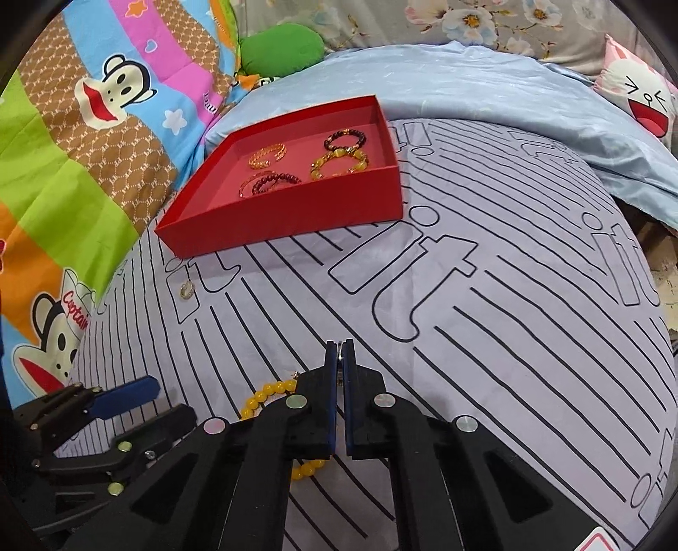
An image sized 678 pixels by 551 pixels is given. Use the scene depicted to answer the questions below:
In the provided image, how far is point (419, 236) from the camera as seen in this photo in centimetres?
19.1

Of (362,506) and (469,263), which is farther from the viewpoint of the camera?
(469,263)

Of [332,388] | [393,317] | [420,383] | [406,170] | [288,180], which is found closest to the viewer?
[332,388]

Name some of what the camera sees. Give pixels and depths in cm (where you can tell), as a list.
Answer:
- light blue quilt (466,85): 33.2 cm
- box (339,166): 27.7 cm
- cartoon monkey blanket (106,110)
- dark red bead bracelet (271,183)
- gold cuff bracelet (268,156)

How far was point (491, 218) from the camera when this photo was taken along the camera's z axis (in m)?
0.185

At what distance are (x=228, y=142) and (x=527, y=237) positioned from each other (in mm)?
415

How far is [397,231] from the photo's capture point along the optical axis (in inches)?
7.82

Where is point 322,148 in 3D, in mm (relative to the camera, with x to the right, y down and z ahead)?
(-24, -185, 320)

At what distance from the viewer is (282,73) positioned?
716 mm

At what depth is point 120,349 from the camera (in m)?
0.204

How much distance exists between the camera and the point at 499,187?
0.204m

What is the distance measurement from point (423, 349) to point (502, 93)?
0.464 m

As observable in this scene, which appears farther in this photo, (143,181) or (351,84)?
(351,84)

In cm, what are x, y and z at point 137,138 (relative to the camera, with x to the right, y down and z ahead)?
(-36.5, -26.5, 31.1)

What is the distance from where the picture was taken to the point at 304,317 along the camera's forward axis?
0.175 metres

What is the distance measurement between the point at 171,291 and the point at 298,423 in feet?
0.742

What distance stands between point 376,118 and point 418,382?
1.178 ft

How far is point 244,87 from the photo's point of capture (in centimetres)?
62.3
